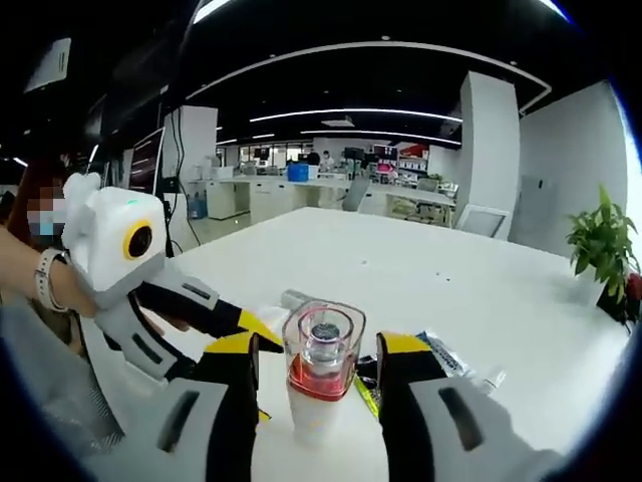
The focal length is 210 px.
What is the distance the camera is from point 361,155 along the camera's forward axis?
4.828 m

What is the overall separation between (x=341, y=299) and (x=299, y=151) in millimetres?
5422

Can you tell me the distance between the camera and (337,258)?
22.09 inches

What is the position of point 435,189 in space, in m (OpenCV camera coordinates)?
(2.285, -0.997, 3.619)

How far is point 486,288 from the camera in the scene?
397mm

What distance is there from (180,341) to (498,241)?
3.936ft

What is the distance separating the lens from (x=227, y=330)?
142mm

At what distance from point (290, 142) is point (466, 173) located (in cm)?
435.8

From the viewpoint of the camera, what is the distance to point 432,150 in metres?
4.602

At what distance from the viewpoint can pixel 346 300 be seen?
1.259ft

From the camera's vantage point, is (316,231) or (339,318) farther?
(316,231)

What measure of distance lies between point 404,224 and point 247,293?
0.784 metres

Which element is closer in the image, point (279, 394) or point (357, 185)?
point (279, 394)

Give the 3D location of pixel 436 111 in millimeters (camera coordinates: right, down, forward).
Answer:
(2495, -2721, 3371)

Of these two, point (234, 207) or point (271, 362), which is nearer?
point (271, 362)

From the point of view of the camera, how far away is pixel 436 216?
3.425 meters

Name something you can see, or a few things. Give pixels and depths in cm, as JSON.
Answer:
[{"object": "sachet", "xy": [446, 356], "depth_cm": 23.0}, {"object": "bottle", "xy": [321, 373], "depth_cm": 9.5}]

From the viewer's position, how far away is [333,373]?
0.313 feet
